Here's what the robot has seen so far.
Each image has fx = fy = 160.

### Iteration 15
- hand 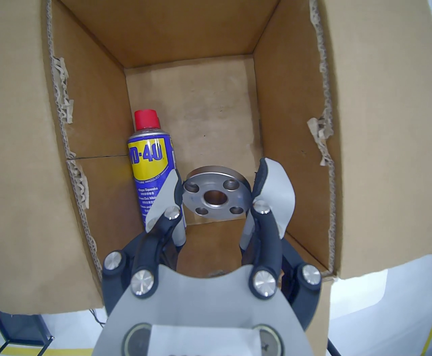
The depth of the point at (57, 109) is 12.7 cm.

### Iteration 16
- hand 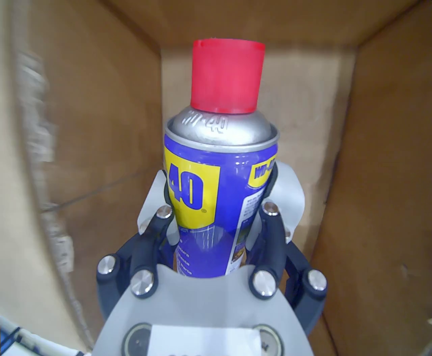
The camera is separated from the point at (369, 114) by 13.2 cm.
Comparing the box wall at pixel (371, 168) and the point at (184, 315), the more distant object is the box wall at pixel (371, 168).
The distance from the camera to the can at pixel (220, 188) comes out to 7.9 cm.

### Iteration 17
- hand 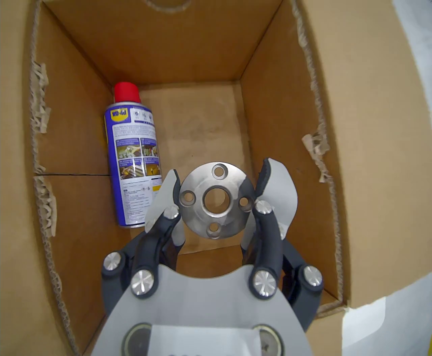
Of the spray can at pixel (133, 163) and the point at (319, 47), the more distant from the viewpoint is the spray can at pixel (133, 163).
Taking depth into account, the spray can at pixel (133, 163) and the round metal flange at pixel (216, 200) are 14.1 cm apart.
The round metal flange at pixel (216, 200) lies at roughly 27.0 cm from the camera.
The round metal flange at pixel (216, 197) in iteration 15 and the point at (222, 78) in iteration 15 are 23.1 cm apart.
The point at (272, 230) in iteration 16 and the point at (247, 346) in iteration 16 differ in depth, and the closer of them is the point at (247, 346) in iteration 16.
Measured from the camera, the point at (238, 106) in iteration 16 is 7.3 cm away.
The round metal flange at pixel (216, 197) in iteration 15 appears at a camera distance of 12.0 cm.
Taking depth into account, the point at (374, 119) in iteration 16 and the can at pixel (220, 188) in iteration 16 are 15.5 cm apart.
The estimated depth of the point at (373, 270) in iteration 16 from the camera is 11.1 cm.
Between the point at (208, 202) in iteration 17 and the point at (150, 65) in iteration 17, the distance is 22.0 cm.
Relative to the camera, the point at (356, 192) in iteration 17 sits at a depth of 12.7 cm.
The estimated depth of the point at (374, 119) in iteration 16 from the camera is 12.7 cm.
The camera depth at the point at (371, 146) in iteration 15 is 13.0 cm.
